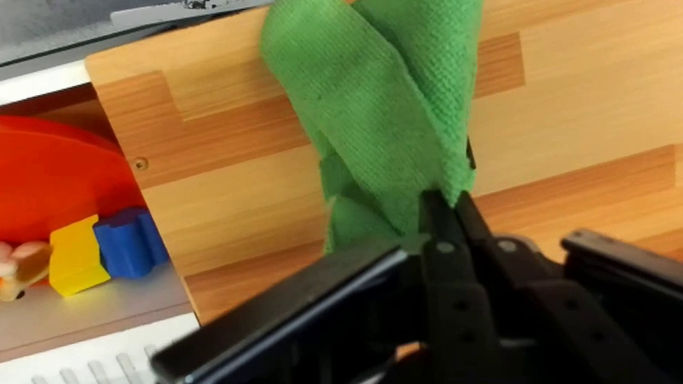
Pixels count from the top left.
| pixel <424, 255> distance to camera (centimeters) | 13 |
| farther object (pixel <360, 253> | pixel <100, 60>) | pixel <100, 60> |
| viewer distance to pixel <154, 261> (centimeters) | 38 |
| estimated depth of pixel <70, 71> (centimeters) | 29 |
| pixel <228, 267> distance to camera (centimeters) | 32 |
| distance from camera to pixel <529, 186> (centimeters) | 30 |
